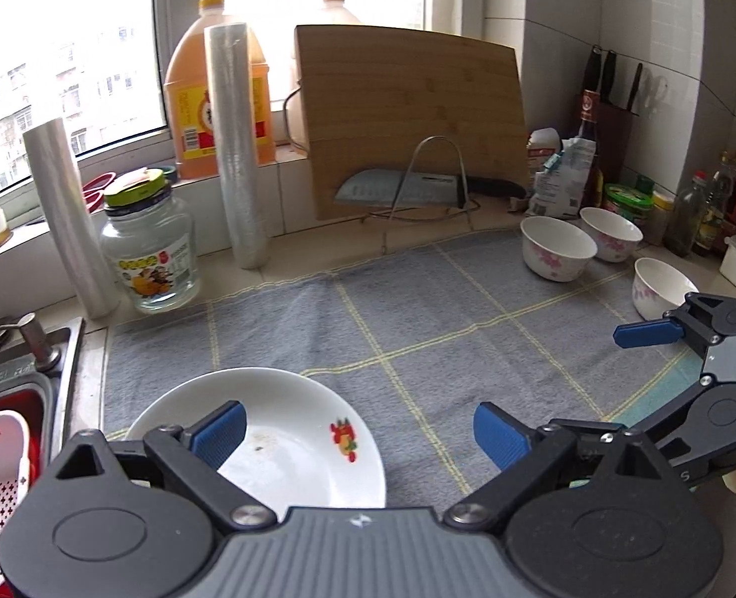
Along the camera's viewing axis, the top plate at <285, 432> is 9.7 inches out.
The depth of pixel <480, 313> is 15.3 inches.
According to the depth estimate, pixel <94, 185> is 16.4 inches from the camera.
